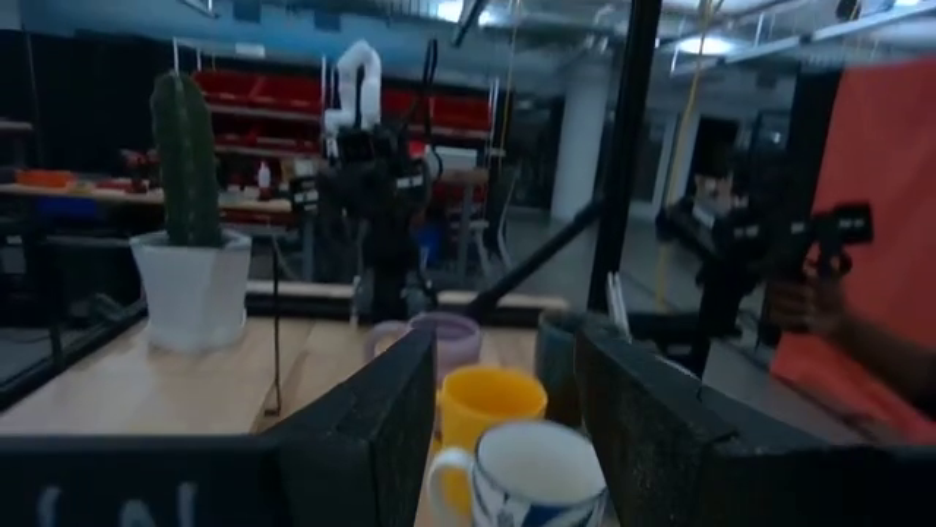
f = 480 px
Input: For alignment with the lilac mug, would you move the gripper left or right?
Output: Left.
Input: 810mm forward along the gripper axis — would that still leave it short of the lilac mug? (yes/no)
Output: No.
